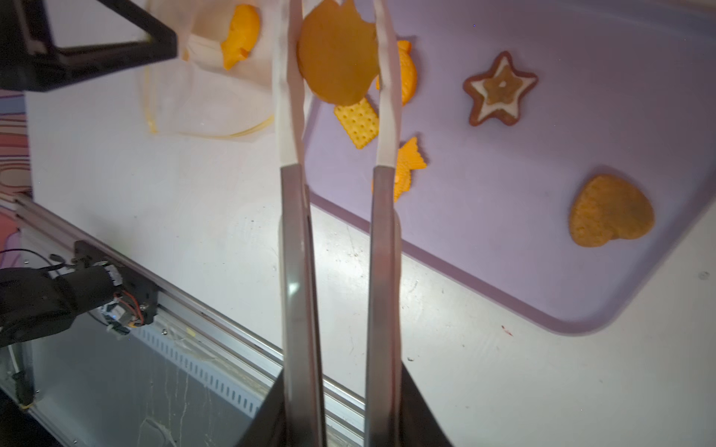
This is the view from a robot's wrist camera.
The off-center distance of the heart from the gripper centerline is 20 cm right.
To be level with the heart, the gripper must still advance 12 cm.
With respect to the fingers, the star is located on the right.
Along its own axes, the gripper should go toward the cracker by 1 cm right and 6 cm up.
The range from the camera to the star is 20 cm.
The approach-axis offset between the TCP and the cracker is 20 cm.
